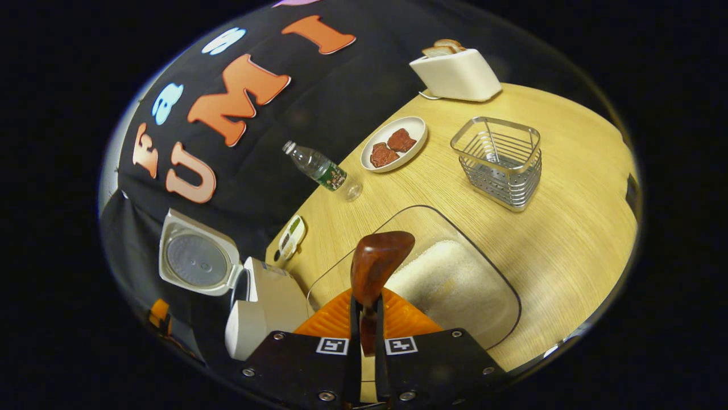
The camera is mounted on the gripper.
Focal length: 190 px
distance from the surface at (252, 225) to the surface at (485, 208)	1.017 meters
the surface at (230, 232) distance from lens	0.854 meters
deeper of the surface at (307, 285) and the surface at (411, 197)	the surface at (307, 285)
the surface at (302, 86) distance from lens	0.483 meters
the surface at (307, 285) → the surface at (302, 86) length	0.721 meters
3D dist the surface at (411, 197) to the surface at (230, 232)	1.034 meters
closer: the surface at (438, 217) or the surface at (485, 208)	the surface at (485, 208)
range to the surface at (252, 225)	0.860 meters
